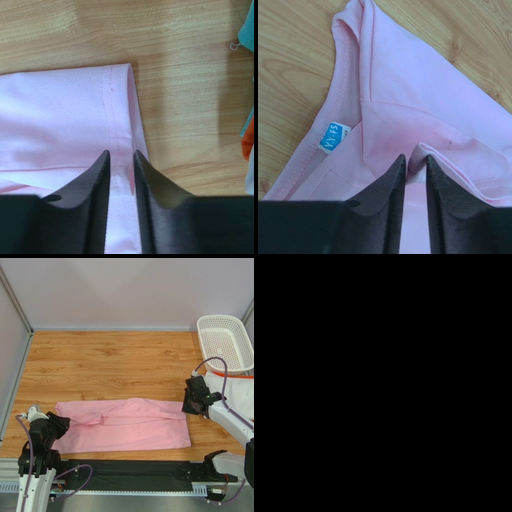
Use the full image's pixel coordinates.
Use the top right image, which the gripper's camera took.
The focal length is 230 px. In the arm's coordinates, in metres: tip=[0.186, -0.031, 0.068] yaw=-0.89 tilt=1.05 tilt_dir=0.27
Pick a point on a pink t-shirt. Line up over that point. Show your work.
Pink t-shirt: at (411, 90)
Where the gripper would land: (380, 153)
Error right in the image ≈ 0.029 m
Error up in the image ≈ 0.058 m
Image right, in the arm's axes = (cos(yaw), sin(yaw)) = (cos(-0.89), sin(-0.89)) = (0.629, -0.777)
Image up, in the arm's axes = (-sin(yaw), cos(yaw)) = (0.777, 0.629)
Move = error right × image right + error up × image up = 0.029 × (0.629, -0.777) + 0.058 × (0.777, 0.629) = (0.063, 0.014) m
Goal = tip + move = (0.186, -0.031) + (0.063, 0.014) = (0.249, -0.017) m
Length of the move = √(0.063² + 0.014²) = 0.065 m
Lined up before the move (within 0.02 m)? 0.065 ≥ 0.02, so no
